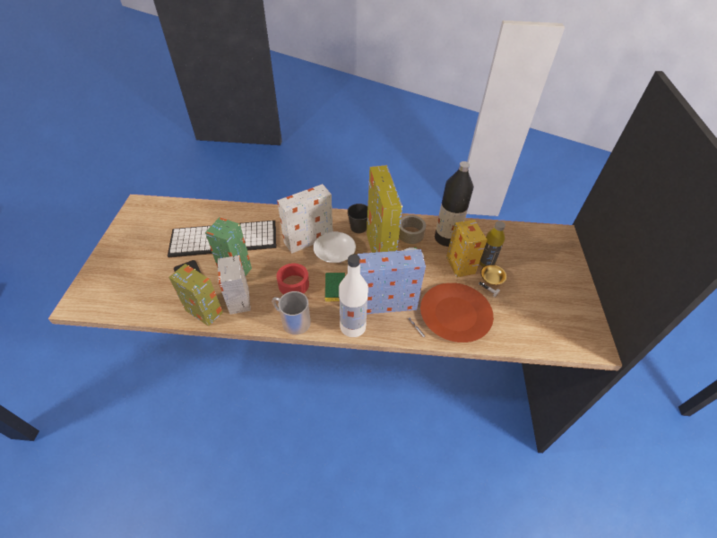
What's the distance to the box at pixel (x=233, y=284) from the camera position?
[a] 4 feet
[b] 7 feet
a
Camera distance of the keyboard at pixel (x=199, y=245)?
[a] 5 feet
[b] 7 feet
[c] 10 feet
a
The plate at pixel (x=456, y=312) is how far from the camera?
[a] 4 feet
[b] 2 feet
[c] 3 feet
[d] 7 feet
a
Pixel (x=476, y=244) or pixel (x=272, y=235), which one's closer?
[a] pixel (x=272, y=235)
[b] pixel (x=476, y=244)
b
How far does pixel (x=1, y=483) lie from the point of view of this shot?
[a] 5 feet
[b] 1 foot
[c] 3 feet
a
